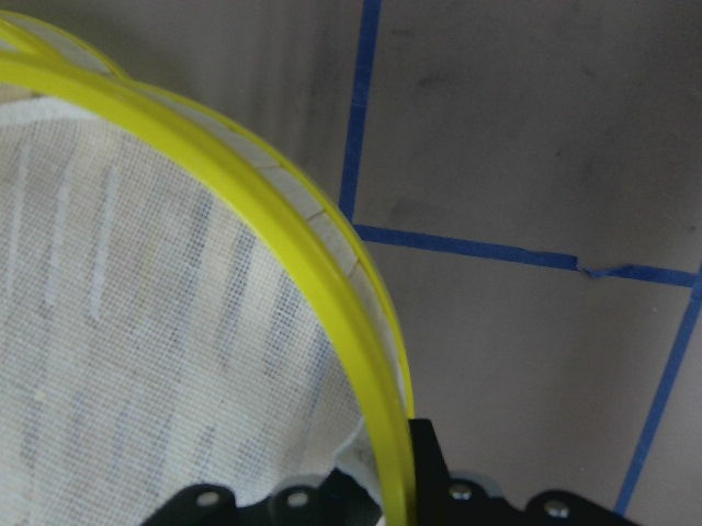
How far from the camera would you say the point at (513,178) is? Tell me briefly. It's about 12.1 inches away.
Seen from the camera, which is farther off, the point at (241,334) or the point at (183,146)? Tell me briefly. It would be the point at (241,334).
Which of the point at (283,390) and the point at (60,95) is at the front, depth-wise? Tell me briefly. It looks like the point at (60,95) is nearer.
